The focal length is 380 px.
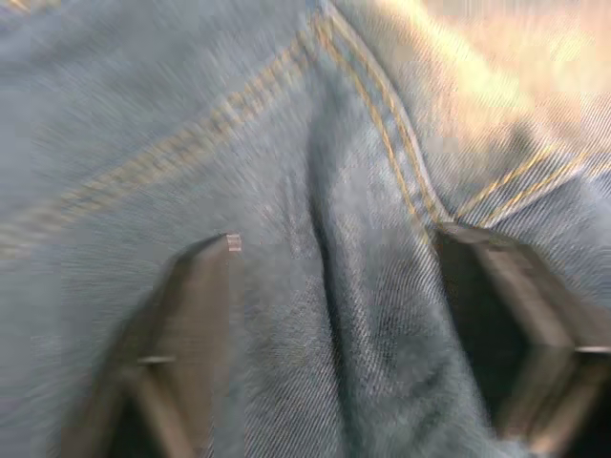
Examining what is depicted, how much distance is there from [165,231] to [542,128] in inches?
4.94

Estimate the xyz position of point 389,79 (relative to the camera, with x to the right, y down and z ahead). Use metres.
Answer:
(0.028, -0.050, 0.127)

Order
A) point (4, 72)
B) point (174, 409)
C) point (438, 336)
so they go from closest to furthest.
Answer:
point (174, 409)
point (438, 336)
point (4, 72)

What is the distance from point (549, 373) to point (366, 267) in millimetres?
52

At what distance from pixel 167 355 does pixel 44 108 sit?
106mm

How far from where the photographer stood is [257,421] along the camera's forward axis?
0.09 metres

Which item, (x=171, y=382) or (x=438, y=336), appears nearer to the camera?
(x=171, y=382)

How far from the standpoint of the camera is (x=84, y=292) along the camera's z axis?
105 mm

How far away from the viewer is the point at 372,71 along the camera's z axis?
128mm

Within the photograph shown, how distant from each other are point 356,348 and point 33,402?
0.269 ft

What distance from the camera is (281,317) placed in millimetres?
103

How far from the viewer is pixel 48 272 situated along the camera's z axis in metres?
0.11

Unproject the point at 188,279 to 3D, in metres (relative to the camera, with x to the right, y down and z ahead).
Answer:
(-0.024, 0.011, 0.076)

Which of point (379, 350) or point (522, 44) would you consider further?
point (522, 44)

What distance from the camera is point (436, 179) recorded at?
114 millimetres

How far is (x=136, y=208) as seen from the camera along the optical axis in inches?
4.51

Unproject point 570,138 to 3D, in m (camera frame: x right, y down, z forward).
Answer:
(0.087, -0.029, 0.123)

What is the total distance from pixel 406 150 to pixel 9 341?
0.402 feet

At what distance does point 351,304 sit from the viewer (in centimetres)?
10.2

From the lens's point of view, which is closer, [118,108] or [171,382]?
[171,382]

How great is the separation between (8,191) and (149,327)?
3.25 inches

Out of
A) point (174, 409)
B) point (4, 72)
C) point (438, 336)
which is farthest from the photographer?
point (4, 72)

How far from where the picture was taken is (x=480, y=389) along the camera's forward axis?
7.5 cm
